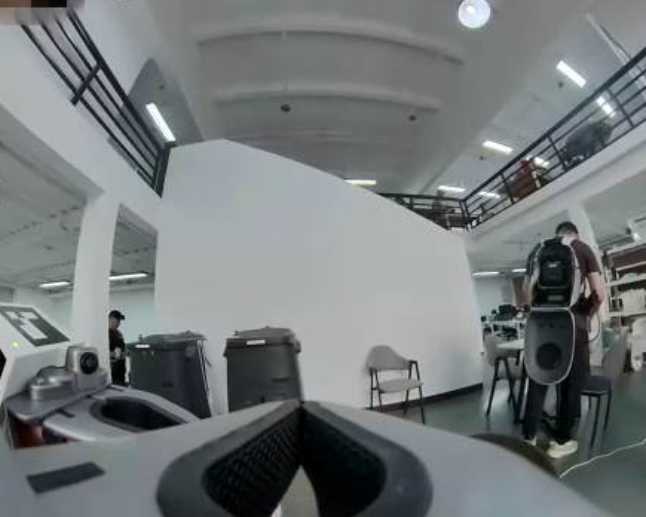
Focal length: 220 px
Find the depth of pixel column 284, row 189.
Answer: 2.6 m
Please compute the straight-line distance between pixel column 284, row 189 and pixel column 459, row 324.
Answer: 2.7 m
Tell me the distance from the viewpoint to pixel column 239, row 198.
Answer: 2.5 m
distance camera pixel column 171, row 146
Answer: 2.7 m
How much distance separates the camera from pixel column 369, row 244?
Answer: 2.6 m
